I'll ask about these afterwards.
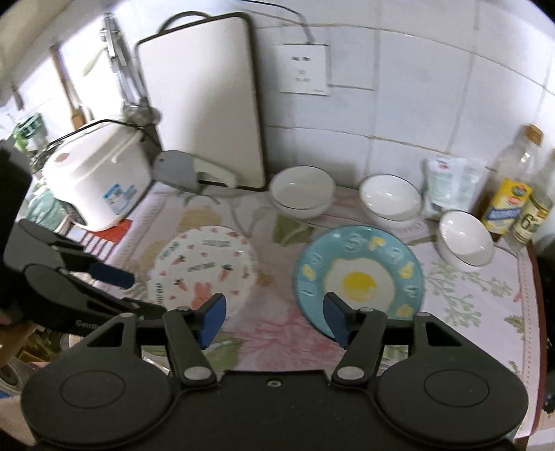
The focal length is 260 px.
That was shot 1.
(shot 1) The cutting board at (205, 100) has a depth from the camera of forty-three centimetres.
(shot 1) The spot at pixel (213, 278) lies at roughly forty-two centimetres from the camera.
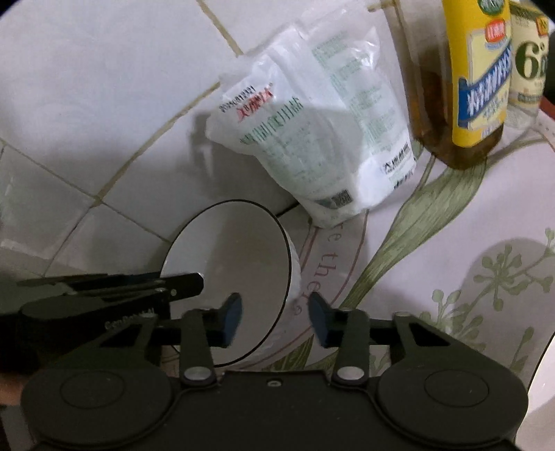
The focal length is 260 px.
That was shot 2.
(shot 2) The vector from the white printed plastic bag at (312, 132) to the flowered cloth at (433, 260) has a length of twelve centimetres.
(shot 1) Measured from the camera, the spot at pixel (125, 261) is forty-eight centimetres away.
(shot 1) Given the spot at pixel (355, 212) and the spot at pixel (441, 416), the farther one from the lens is the spot at pixel (355, 212).
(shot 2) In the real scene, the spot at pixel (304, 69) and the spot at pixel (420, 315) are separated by sixteen centimetres, point to point.
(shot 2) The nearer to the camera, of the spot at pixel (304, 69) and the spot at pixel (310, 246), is the spot at pixel (304, 69).
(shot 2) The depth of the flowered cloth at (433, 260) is sixteen centimetres.
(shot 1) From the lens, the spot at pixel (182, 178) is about fifty-six centimetres away.
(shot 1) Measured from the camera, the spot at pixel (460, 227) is thirty-eight centimetres away.
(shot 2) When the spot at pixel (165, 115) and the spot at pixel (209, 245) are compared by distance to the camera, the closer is the spot at pixel (165, 115).
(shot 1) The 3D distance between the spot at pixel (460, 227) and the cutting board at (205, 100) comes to fifty-three centimetres.
